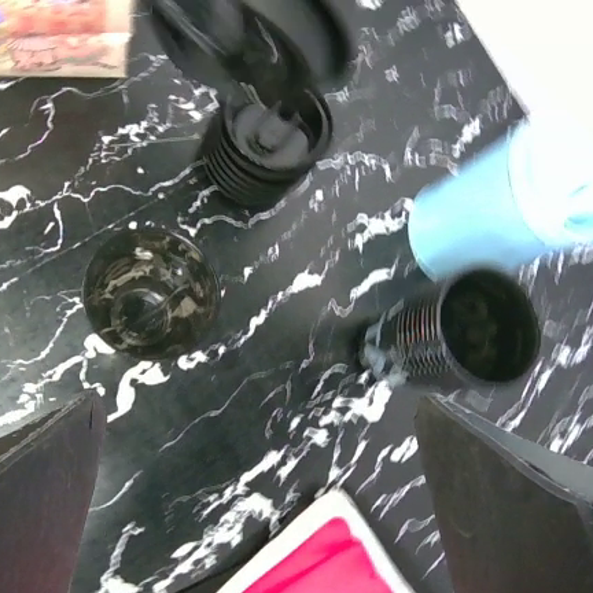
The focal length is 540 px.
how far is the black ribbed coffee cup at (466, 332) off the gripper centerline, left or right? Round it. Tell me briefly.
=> Approximately 17cm right.
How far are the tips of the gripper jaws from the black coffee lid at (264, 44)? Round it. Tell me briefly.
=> 12cm away.
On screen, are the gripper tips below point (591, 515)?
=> No.
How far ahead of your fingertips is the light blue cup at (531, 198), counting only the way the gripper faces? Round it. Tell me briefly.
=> 24cm.
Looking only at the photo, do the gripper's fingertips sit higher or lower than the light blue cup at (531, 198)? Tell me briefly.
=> In the photo, the gripper's fingertips appear lower than the light blue cup at (531, 198).
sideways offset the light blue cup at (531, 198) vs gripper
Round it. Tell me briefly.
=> From here, 20cm right.
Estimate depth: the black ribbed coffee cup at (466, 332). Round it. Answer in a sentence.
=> The black ribbed coffee cup at (466, 332) sits about 44cm away.
